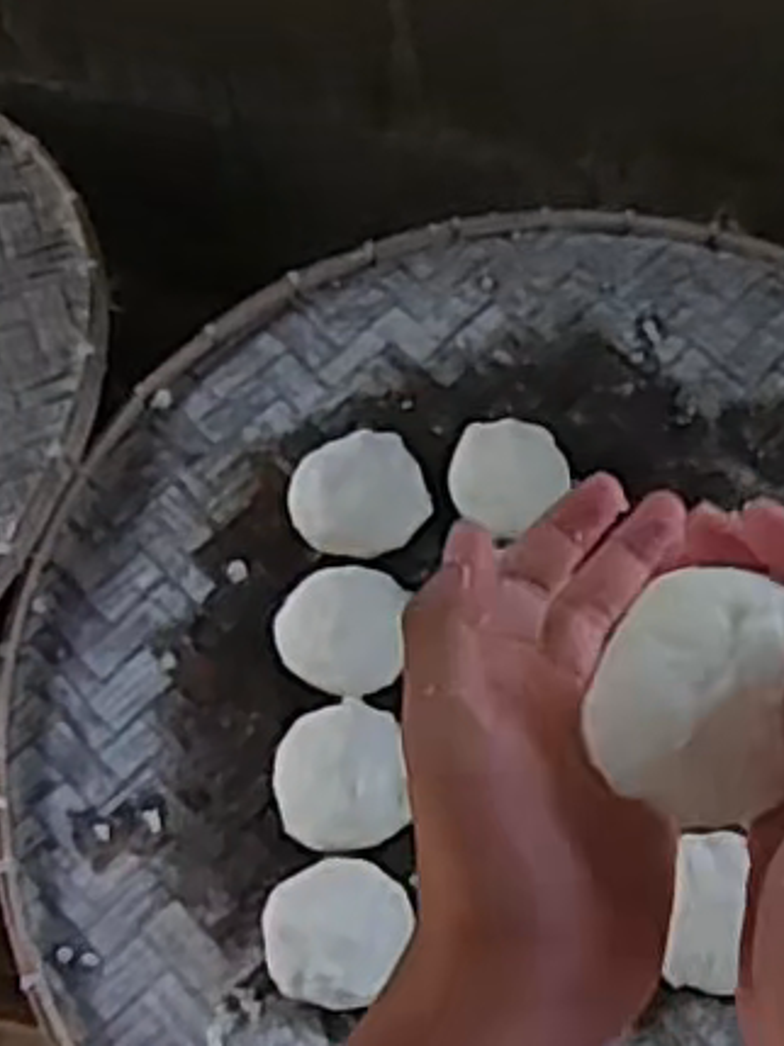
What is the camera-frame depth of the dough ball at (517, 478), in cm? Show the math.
Edges: (447, 478), (572, 478)
True span parallel to the image plane ≈ 8.1 cm
Span in the image = 572 - 447 = 125 px
Focal length ≈ 1400 px
Distance from the camera = focal length × true span / span in the image = 1400 × 8.1 / 125 = 90.7 cm
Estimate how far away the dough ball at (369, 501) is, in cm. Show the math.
Edges: (286, 493), (430, 494)
True span parallel to the image plane ≈ 9.1 cm
Span in the image = √((430 - 286)² + (494 - 493)²) = 144 px
Distance from the camera = focal length × true span / span in the image = 1400 × 9.1 / 144 = 88.5 cm
